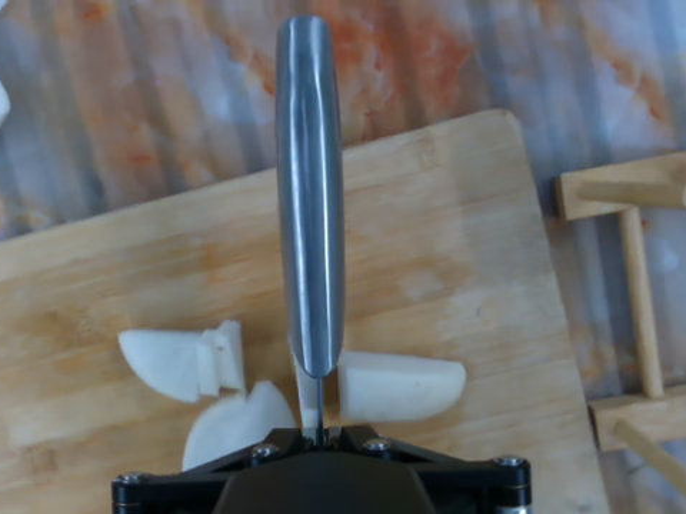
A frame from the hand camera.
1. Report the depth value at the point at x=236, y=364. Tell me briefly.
Roughly 11.1 in from the viewpoint.
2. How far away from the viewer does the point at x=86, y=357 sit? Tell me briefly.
Looks like 12.0 in.
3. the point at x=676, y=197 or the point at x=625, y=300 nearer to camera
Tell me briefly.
The point at x=676, y=197, I think.
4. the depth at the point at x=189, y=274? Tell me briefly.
Looks like 11.9 in.
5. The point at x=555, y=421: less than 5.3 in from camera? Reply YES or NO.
NO
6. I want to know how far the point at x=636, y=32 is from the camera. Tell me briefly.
12.0 in or so.
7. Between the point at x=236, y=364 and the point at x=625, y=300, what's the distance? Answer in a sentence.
They're about 7.4 in apart.
